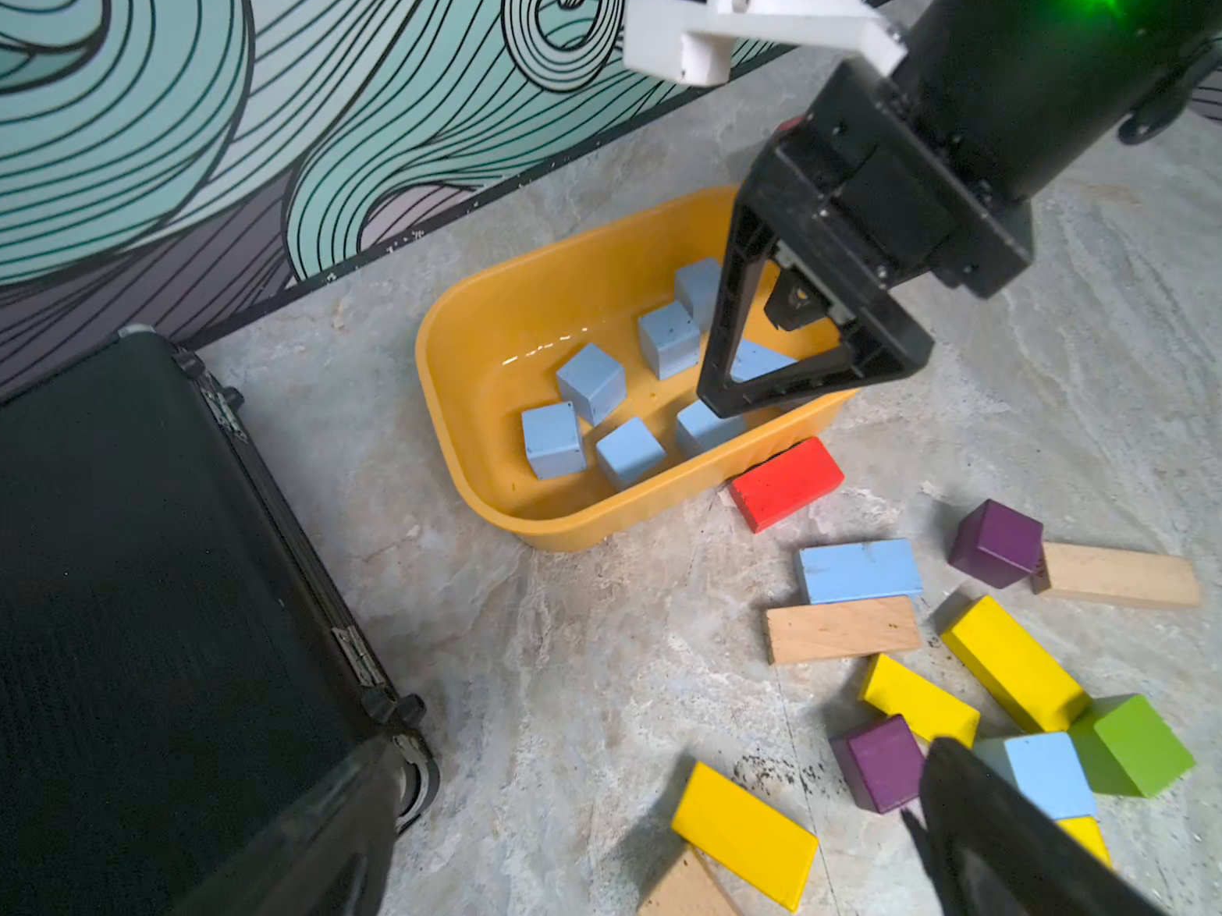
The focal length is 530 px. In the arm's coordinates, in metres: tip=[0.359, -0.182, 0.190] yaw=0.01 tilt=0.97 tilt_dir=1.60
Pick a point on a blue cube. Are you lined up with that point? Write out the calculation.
Blue cube: at (1047, 769)
Spot straight below the gripper: (673, 761)
Gap right in the image ≈ 0.162 m
Gap up in the image ≈ -0.005 m
Image right, in the arm's axes = (cos(yaw), sin(yaw)) = (cos(0.01), sin(0.01)) = (1.000, 0.010)
Image up, in the arm's axes = (-sin(yaw), cos(yaw)) = (-0.010, 1.000)
Move = gap right × image right + gap up × image up = 0.162 × (1.000, 0.010) + (-0.005) × (-0.010, 1.000) = (0.162, -0.003) m
New position = tip + move = (0.359, -0.182) + (0.162, -0.003) = (0.521, -0.185) m
Length of the move = √(0.162² + (-0.003)²) = 0.162 m
Lined up (within 0.02 m)? 0.162 ≥ 0.02, so no
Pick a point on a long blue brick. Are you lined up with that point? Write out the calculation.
Long blue brick: at (860, 569)
Spot straight below the gripper: (673, 761)
Gap right in the image ≈ 0.102 m
Gap up in the image ≈ 0.083 m
Image right, in the arm's axes = (cos(yaw), sin(yaw)) = (cos(0.01), sin(0.01)) = (1.000, 0.010)
Image up, in the arm's axes = (-sin(yaw), cos(yaw)) = (-0.010, 1.000)
Move = gap right × image right + gap up × image up = 0.102 × (1.000, 0.010) + 0.083 × (-0.010, 1.000) = (0.101, 0.084) m
New position = tip + move = (0.359, -0.182) + (0.101, 0.084) = (0.460, -0.098) m
Length of the move = √(0.101² + 0.084²) = 0.131 m
Lined up (within 0.02 m)? 0.131 ≥ 0.02, so no
